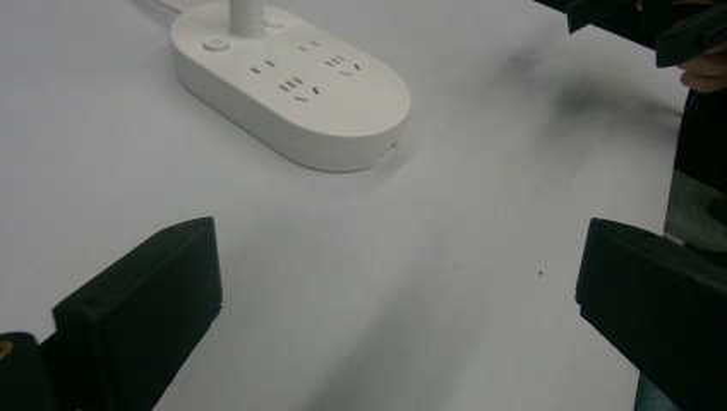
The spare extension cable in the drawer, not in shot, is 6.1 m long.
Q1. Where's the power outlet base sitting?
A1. On the table

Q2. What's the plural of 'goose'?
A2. Geese

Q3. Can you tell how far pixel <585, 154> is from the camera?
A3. Around 0.297 m

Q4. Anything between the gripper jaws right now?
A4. No, the jaws are open and not holding anything.

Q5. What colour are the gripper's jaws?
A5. They're black, or very dark.

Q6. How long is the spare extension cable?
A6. 6.1 m

